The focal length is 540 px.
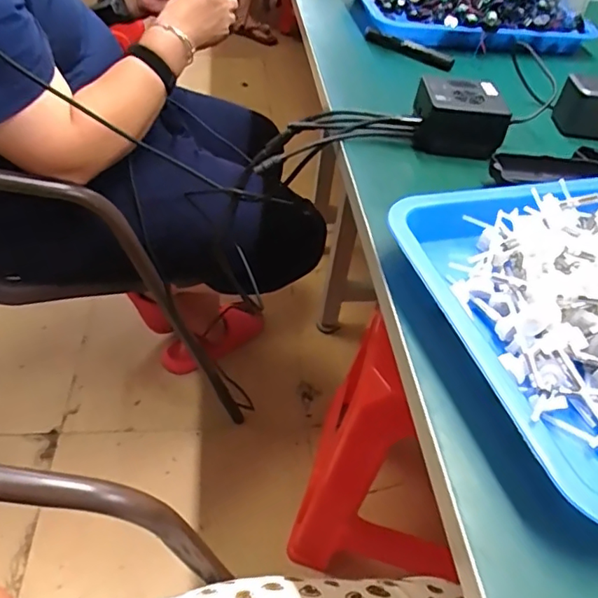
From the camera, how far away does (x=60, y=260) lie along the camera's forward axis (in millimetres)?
832

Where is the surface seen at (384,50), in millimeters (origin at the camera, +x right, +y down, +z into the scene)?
(117, -340, 739)

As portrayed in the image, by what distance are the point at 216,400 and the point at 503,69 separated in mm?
845

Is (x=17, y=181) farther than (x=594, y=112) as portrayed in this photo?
Yes

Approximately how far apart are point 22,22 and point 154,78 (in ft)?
0.519

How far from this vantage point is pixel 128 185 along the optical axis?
31.16 inches

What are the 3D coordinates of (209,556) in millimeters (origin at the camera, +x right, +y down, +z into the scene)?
(-81, 233, 489)

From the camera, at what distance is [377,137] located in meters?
0.531

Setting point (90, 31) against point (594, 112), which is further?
point (90, 31)

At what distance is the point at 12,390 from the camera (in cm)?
119.2

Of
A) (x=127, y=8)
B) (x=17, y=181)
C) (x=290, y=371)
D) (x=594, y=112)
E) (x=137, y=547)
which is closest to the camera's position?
(x=594, y=112)

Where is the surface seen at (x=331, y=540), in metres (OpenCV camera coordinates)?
(0.053, 0.391, 0.876)

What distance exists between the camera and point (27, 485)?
37.8 centimetres

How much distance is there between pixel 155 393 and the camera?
120.4 centimetres

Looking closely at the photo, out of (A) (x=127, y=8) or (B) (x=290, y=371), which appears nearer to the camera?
(A) (x=127, y=8)

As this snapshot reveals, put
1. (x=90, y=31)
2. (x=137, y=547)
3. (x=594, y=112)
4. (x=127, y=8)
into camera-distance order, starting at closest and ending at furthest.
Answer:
1. (x=594, y=112)
2. (x=90, y=31)
3. (x=127, y=8)
4. (x=137, y=547)

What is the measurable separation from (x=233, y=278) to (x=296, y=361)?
470 millimetres

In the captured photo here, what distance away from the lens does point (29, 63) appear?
583mm

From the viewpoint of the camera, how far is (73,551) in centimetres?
98.8

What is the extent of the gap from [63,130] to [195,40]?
0.233 m

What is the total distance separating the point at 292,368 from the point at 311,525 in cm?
45.2

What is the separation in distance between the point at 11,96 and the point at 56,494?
0.436m

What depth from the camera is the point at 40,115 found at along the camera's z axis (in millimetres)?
607
